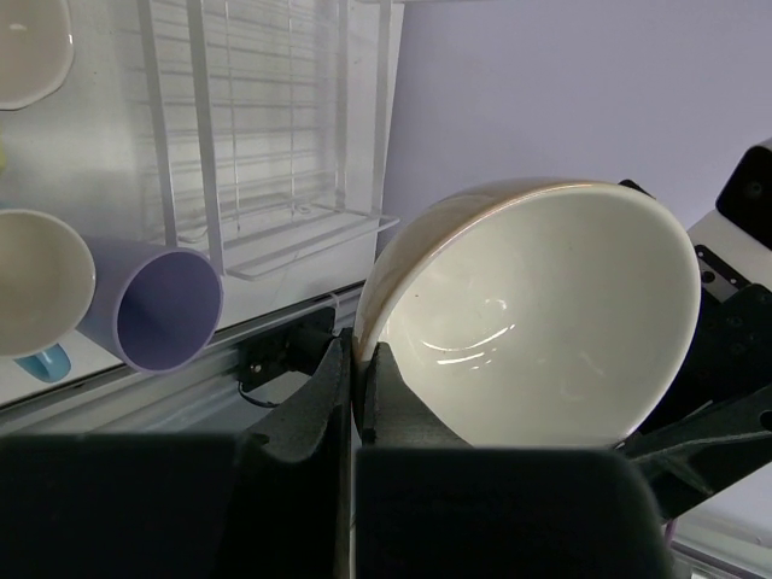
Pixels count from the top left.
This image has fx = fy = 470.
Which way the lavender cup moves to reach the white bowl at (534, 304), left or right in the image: right.
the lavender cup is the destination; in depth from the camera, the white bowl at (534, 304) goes farther
